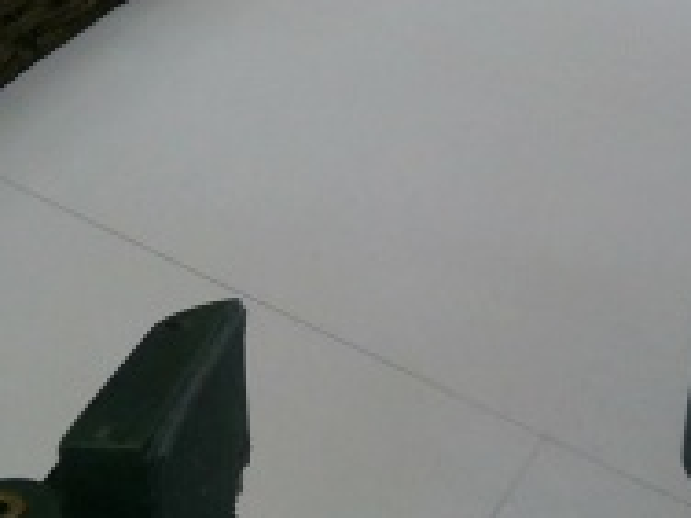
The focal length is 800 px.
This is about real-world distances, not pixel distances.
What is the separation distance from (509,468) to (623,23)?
181 millimetres

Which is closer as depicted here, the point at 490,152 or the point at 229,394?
the point at 229,394

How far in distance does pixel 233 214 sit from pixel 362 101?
0.066m

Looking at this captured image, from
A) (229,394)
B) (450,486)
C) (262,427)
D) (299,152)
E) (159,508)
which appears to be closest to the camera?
(159,508)

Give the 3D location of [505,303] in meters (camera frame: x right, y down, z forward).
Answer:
(0.043, 0.012, 0.213)

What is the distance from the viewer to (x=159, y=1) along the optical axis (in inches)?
15.33

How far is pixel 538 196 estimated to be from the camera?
0.780 feet

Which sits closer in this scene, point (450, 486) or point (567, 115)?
point (450, 486)

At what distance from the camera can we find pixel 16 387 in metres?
0.239

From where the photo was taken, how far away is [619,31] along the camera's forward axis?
28.3 centimetres

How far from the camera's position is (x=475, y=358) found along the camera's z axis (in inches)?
8.00

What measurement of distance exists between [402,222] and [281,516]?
0.098m

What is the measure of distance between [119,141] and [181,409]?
0.259 m

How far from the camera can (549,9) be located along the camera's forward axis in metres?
0.304

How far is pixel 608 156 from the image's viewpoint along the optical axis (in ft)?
0.792

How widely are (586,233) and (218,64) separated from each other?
18.0 centimetres

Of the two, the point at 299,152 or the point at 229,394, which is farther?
the point at 299,152

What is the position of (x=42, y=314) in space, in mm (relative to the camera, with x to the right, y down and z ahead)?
(-96, 18, 260)

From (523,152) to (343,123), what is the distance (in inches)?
2.67

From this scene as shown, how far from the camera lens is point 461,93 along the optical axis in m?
0.282

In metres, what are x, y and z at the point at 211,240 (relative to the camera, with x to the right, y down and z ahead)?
(-0.043, -0.005, 0.262)

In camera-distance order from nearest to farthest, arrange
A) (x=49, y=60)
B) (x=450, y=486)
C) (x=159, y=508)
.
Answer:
1. (x=159, y=508)
2. (x=450, y=486)
3. (x=49, y=60)

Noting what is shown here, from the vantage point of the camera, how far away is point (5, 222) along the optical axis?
0.299m
